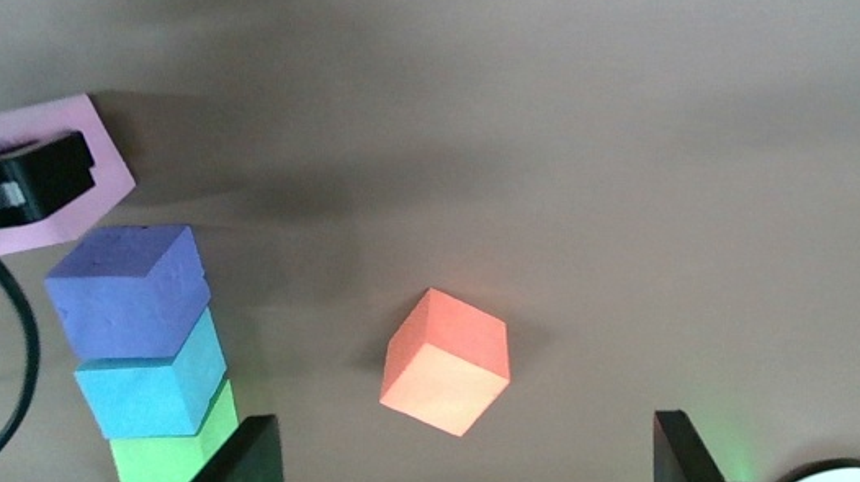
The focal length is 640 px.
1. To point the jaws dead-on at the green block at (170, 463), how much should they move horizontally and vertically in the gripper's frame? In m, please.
The sideways and vertical offset from the gripper's axis to the green block at (170, 463) is 0.21 meters to the left and 0.15 meters down.
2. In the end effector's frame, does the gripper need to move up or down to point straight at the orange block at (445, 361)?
In the end effector's frame, the vertical direction toward the orange block at (445, 361) is down.
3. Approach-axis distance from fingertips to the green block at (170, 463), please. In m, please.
0.24 meters in the pointing direction.
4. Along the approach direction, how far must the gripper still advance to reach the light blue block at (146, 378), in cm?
21 centimeters or so.
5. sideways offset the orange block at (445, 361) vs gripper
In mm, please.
My estimate is 28 millimeters to the left.
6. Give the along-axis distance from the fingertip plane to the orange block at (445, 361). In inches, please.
Looks like 9 inches.
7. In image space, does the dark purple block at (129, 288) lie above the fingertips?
Yes.
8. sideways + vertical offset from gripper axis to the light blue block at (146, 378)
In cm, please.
Shift 21 centimeters to the left and 8 centimeters down.
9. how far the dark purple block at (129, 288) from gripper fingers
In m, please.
approx 0.27 meters
